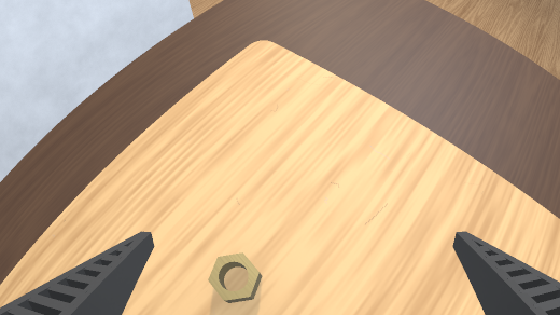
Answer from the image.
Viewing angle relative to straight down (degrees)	31
